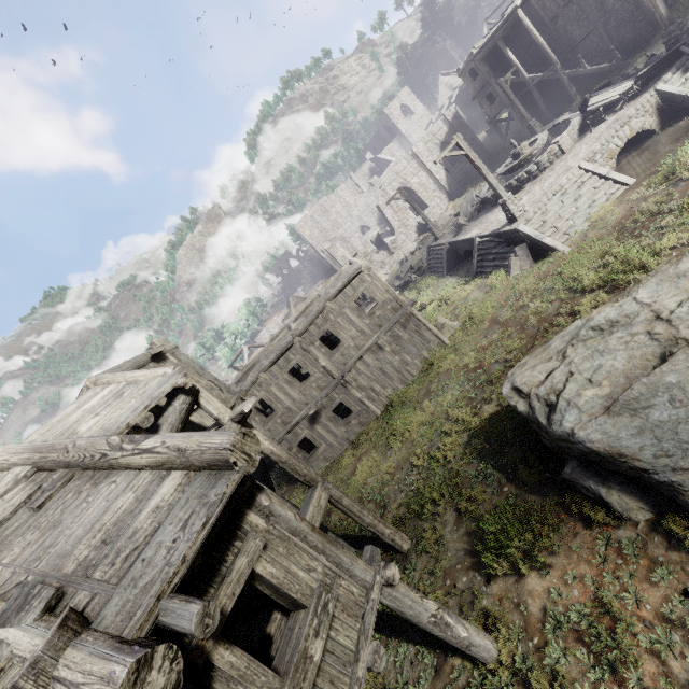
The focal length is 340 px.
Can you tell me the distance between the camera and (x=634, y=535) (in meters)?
5.87

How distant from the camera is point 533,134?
25094mm

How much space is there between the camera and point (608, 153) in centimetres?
1507

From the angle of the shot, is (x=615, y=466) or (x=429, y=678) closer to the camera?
(x=615, y=466)

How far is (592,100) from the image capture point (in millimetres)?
17344

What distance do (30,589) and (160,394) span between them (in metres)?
3.73

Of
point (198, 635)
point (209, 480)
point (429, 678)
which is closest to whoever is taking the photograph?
point (198, 635)

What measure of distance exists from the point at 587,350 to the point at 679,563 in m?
3.63

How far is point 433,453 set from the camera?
11.0 m

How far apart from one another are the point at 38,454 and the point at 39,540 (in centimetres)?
204

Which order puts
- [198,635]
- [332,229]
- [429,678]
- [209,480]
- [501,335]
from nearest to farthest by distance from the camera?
[198,635], [209,480], [429,678], [501,335], [332,229]

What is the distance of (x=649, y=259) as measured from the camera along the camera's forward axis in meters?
9.99

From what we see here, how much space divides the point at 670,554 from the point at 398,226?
3911cm

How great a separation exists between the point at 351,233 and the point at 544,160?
43226mm

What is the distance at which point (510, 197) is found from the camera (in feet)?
52.0

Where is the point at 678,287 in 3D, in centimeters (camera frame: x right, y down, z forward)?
(594, -100, 612)

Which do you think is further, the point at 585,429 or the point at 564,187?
the point at 564,187

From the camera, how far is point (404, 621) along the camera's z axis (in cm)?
788

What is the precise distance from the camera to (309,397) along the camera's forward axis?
52.7 ft

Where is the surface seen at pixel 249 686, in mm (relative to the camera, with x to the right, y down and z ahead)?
(-1025, 3676, 3705)

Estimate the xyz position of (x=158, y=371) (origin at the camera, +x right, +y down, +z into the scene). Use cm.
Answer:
(-424, 63, 787)

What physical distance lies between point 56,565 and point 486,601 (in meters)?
7.31

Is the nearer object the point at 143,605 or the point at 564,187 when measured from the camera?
the point at 143,605
